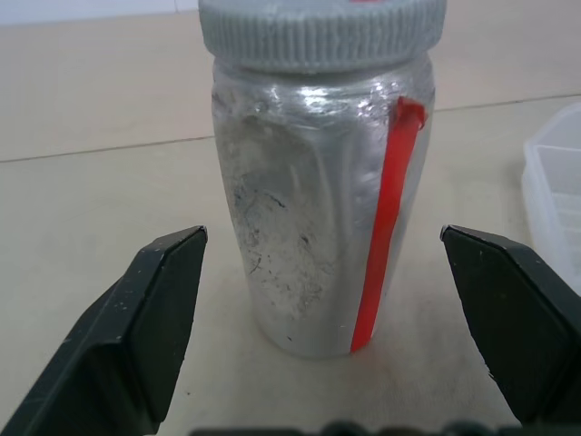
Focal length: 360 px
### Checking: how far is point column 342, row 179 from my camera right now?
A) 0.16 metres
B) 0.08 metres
B) 0.08 metres

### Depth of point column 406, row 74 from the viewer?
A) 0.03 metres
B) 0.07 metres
B) 0.07 metres

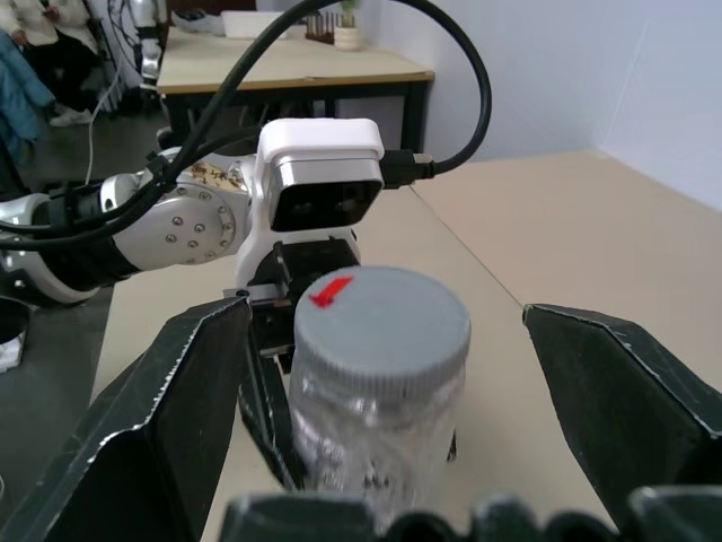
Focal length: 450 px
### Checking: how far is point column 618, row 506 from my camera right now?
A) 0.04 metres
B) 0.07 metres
B) 0.07 metres

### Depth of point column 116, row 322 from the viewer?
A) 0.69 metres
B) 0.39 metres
B) 0.39 metres

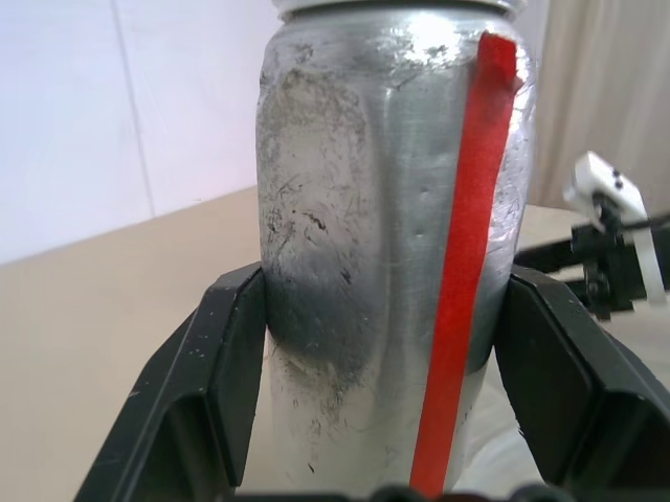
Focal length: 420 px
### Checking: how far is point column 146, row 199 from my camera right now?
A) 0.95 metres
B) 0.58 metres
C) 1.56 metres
B) 0.58 metres

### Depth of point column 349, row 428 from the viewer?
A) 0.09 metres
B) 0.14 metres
A) 0.09 metres

